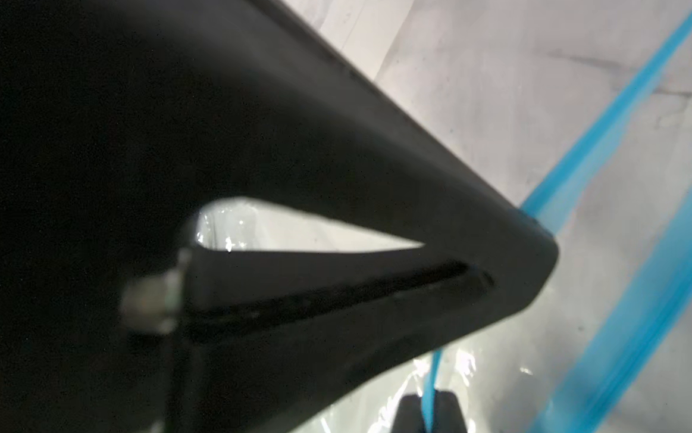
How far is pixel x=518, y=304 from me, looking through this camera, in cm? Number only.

7.3

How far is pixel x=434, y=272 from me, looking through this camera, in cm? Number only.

7.2

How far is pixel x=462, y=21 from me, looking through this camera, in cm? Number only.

14.4

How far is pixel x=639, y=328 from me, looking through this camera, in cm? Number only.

8.0

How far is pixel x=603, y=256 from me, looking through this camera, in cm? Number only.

8.9

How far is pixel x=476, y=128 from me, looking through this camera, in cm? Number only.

12.8

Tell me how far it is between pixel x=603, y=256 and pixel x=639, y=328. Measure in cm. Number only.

1.7

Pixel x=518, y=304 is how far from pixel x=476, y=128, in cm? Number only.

7.0

